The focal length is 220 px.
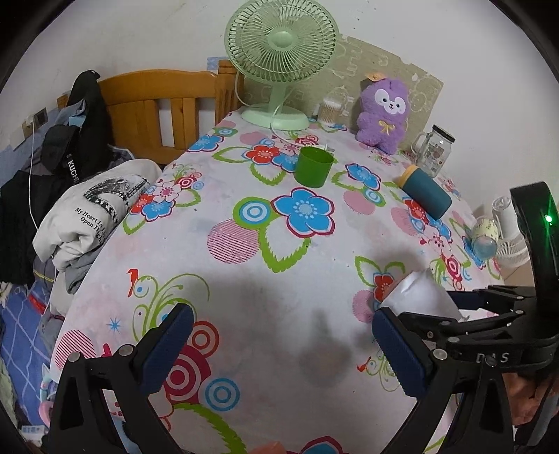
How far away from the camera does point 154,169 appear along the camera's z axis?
50.1 centimetres

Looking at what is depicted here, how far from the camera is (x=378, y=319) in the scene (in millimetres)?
102

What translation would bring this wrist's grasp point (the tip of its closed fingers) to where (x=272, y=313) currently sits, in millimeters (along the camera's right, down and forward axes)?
(-8, 26, 52)

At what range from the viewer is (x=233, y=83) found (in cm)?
45.2

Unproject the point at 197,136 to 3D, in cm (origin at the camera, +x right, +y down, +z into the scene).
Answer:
(-28.1, -36.0, 61.8)

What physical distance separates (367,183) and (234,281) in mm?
291

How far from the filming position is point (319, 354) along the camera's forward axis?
0.164m

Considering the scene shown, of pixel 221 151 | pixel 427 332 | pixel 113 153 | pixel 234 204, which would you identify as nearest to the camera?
pixel 427 332

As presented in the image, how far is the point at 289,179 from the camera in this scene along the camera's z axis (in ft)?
1.026

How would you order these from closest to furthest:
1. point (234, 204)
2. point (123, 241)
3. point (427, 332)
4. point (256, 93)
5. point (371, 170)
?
point (427, 332) < point (123, 241) < point (234, 204) < point (371, 170) < point (256, 93)

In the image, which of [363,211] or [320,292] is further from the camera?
[363,211]

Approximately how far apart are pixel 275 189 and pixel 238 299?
16.7cm

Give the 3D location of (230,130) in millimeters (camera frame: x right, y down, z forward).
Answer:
(-108, -239, 398)

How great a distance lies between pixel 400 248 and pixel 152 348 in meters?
0.293

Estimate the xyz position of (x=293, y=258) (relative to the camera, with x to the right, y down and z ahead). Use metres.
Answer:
(0.013, 0.015, 0.223)

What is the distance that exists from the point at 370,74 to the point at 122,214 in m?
0.687

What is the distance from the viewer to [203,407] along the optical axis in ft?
0.392

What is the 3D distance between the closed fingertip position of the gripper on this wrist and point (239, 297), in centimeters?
6.8

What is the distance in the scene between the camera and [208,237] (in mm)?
221

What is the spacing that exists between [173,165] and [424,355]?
0.366 meters

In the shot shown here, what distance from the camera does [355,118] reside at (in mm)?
527

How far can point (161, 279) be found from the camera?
17.9 cm

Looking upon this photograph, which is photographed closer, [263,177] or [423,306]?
[423,306]

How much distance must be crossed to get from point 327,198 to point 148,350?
28.5cm

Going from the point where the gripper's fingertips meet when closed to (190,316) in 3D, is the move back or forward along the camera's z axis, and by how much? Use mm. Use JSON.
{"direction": "back", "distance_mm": 28}

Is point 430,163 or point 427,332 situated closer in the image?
point 427,332

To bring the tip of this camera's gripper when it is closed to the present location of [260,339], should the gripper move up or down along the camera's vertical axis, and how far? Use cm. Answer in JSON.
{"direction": "down", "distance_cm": 4.4}
